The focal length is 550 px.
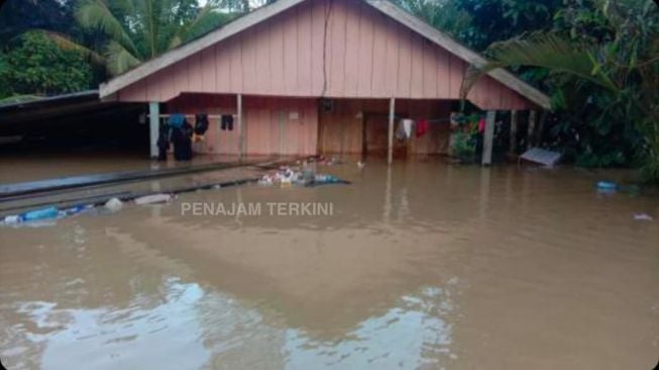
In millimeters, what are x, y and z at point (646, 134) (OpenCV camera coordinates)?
(5836, -920, 10219)

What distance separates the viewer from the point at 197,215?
25.9 feet

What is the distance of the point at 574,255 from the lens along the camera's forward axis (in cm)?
623

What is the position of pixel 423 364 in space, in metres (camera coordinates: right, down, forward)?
(0.64, 1.22, 3.79)

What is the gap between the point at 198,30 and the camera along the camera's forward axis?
1986cm

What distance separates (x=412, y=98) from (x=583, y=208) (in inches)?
228

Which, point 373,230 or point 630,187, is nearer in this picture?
point 373,230

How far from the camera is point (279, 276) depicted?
17.8 ft

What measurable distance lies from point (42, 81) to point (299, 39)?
9057 mm

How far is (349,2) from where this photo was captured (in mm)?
12859

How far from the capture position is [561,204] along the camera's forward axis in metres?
8.96

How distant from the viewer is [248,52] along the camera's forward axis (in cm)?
1293

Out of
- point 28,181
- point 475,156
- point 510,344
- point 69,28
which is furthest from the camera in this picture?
point 69,28

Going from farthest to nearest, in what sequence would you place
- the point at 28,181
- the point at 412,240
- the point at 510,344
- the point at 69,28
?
1. the point at 69,28
2. the point at 28,181
3. the point at 412,240
4. the point at 510,344

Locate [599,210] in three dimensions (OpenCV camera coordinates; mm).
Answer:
(4128, 393, 8469)

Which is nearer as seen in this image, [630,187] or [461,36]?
[630,187]

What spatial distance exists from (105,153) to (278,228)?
948 cm

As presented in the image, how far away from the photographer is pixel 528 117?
15852 mm

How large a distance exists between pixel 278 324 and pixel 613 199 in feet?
23.7

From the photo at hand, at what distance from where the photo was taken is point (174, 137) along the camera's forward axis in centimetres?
1331

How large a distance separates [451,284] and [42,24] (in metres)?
18.8

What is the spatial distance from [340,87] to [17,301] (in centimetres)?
958
